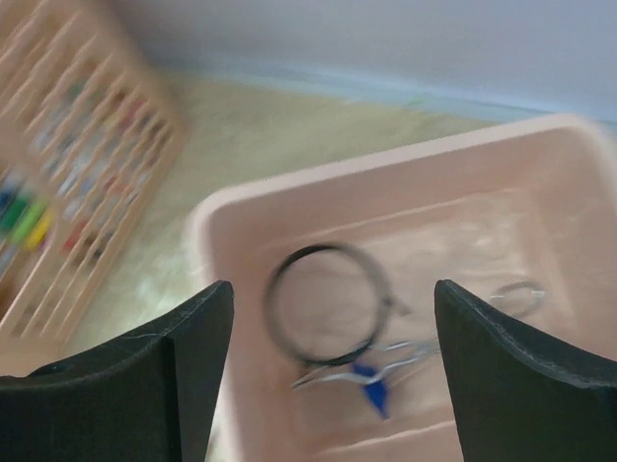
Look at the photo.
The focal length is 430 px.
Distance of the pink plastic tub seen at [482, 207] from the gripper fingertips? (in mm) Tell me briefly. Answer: Something like 288mm.
